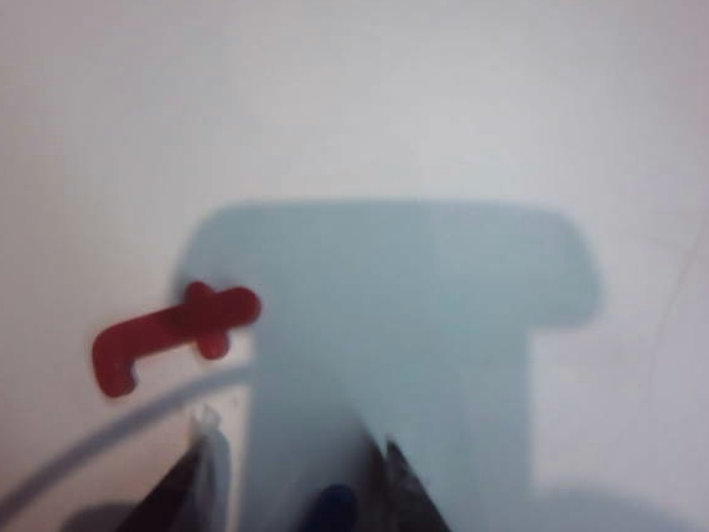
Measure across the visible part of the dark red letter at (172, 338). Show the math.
True size ≈ 3.3 cm
Edge pixels: (96, 379), (254, 294)
Apparent size = √((254 - 96)² + (379 - 294)²) = 179 px
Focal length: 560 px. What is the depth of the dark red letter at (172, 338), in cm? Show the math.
Depth = focal length · true size / apparent size = 560 · 3.3 / 179 = 10.3 cm
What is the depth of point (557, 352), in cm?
11.0
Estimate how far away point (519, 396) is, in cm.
10.8
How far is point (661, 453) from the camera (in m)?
0.106
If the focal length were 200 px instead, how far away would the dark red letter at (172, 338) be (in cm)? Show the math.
Depth = focal length · true size / apparent size = 200 · 3.3 / 179 = 3.7 cm
